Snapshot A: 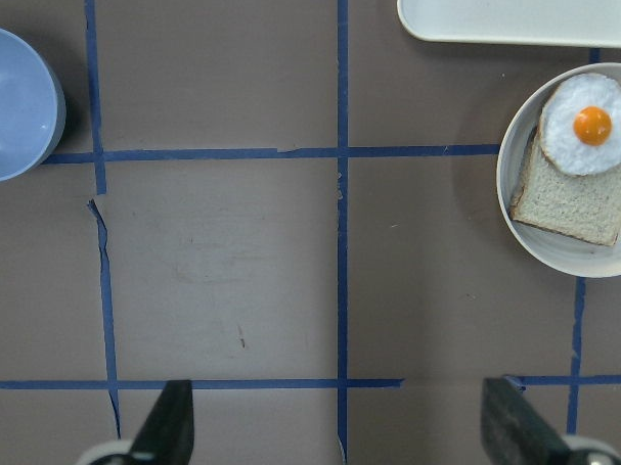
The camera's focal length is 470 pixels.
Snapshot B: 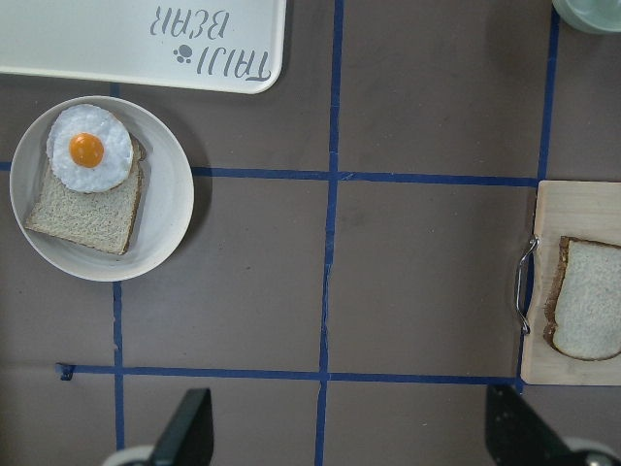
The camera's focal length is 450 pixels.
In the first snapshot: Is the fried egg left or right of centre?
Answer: Right.
